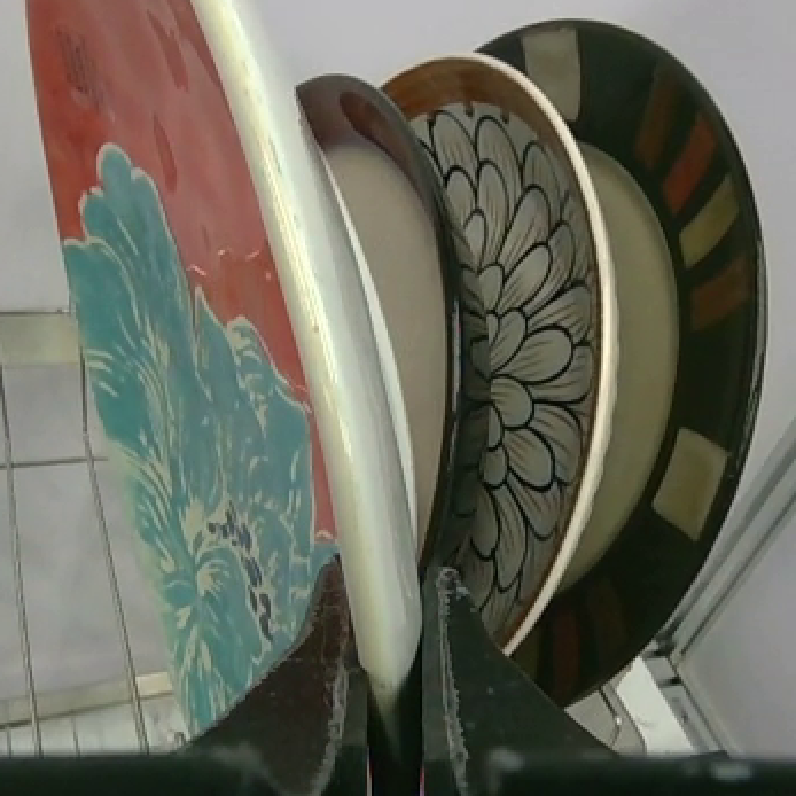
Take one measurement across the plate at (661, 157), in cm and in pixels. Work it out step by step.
True size: about 16.9 cm
Edges: (615, 27), (650, 641)
Size in pixels = sqrt((650 - 615)^2 + (641 - 27)^2) = 615 px
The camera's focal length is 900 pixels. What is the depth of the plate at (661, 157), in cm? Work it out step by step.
Depth = focal length * true size / size in pixels = 900 * 16.9 / 615 = 24.7 cm
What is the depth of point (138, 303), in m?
0.191
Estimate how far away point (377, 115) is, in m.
0.227
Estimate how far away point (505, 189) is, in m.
0.278
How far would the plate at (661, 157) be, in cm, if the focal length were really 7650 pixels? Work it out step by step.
Depth = focal length * true size / size in pixels = 7650 * 16.9 / 615 = 210.2 cm
